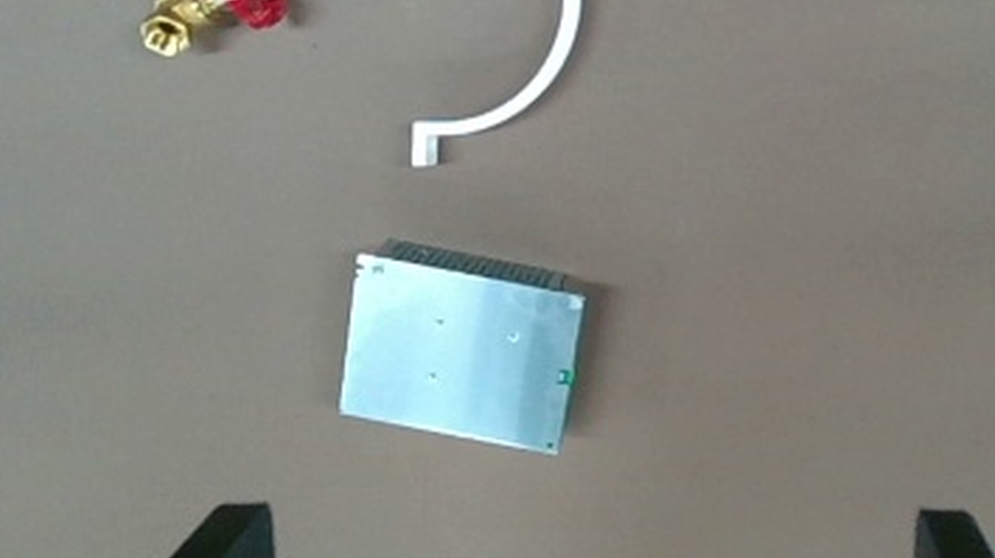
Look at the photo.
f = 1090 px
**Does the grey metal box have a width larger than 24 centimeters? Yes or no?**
No.

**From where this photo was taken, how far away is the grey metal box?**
62 centimeters.

